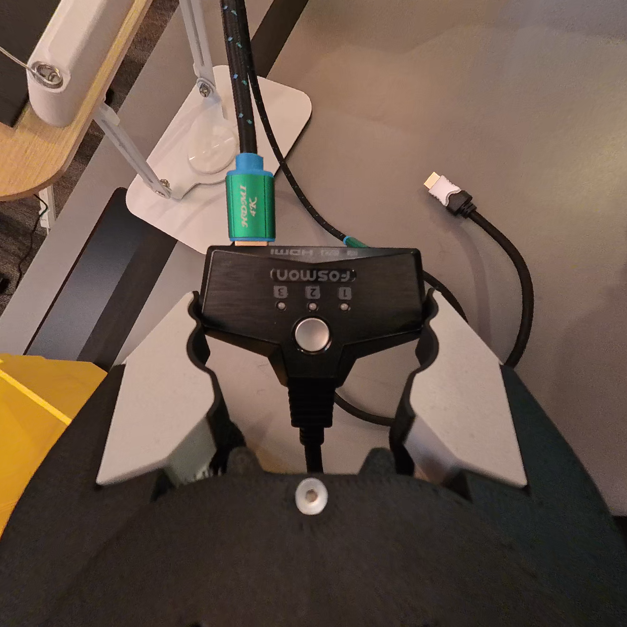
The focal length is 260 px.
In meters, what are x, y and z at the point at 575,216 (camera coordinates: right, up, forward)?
(0.248, 0.092, 0.248)

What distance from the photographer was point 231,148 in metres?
0.311

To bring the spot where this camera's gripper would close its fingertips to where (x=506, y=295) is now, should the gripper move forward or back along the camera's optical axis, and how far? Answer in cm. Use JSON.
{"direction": "forward", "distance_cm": 9.6}

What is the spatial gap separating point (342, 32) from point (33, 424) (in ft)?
1.872

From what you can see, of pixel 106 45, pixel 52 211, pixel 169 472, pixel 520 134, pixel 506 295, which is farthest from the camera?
pixel 52 211

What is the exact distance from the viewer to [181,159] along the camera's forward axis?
0.326m

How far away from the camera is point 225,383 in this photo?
279 mm

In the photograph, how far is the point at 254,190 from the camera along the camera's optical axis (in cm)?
10.5

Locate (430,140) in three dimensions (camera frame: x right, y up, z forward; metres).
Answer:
(0.127, 0.186, 0.284)

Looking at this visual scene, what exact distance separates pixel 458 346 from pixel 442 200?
0.223 m

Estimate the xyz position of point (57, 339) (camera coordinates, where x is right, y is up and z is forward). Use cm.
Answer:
(-31.3, -3.2, 32.1)

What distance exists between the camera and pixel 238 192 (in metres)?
0.105

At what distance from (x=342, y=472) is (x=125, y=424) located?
0.230m

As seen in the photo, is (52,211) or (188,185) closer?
(188,185)

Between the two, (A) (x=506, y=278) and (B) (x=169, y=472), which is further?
(A) (x=506, y=278)

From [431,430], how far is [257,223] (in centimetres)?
9.4

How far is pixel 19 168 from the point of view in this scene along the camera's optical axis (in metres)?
0.145

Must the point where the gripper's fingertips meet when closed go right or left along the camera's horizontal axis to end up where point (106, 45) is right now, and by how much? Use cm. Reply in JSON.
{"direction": "left", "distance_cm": 12.0}

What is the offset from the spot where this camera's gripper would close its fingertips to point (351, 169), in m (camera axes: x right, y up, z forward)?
(0.042, 0.145, 0.142)

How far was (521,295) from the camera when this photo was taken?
0.805 feet

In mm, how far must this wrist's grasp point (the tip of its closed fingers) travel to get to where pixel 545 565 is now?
128

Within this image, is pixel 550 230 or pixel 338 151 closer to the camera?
pixel 550 230

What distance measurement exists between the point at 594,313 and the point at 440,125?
0.782 ft

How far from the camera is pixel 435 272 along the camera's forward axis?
262mm

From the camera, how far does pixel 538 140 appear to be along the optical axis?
265 mm

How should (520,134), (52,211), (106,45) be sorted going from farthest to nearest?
1. (52,211)
2. (520,134)
3. (106,45)

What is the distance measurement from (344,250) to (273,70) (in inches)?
14.26
